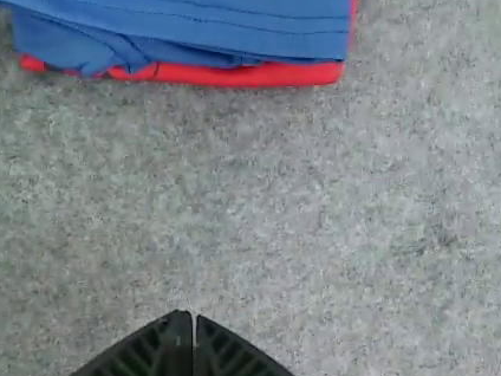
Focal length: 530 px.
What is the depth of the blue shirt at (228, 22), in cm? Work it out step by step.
Real size ~ 14.5 cm
Opposite edges: (13, 22), (353, 22)
Size in pixels = 353 - 13 = 340 px
Distance from the camera = focal length * real size / size in pixels = 530 * 14.5 / 340 = 22.6 cm
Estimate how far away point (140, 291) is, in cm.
26.7
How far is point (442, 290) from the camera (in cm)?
31.7
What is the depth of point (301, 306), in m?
0.294
